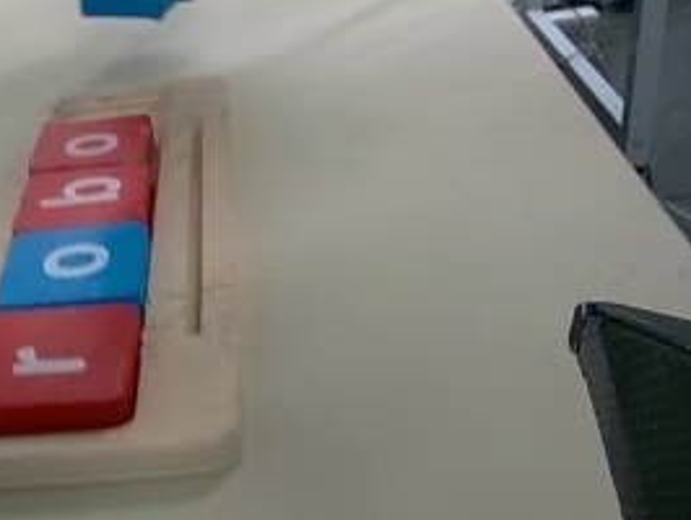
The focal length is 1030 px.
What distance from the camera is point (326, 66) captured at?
0.339 meters

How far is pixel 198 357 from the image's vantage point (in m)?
0.192

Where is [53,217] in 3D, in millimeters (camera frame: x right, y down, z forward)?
(-69, -10, 232)

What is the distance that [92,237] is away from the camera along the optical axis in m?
0.223

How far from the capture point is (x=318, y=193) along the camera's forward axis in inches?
10.44

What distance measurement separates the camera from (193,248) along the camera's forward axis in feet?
0.749

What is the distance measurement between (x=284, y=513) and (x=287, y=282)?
2.80 inches

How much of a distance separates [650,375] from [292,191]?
0.179 m

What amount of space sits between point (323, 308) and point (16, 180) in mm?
111

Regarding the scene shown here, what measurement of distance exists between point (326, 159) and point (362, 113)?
3.0cm

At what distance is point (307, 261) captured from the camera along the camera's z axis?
0.782 ft

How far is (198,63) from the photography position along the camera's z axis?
1.133ft

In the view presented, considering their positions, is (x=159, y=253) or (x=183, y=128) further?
(x=183, y=128)

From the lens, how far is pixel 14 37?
0.384 meters

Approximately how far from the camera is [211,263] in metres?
0.220

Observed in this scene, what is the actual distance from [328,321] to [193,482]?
5.4 cm

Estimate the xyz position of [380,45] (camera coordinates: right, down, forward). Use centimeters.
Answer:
(1.1, -7.3, 35.3)

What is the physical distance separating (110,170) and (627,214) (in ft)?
0.408

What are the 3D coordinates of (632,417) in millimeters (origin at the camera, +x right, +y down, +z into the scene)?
(26, 14, 98)
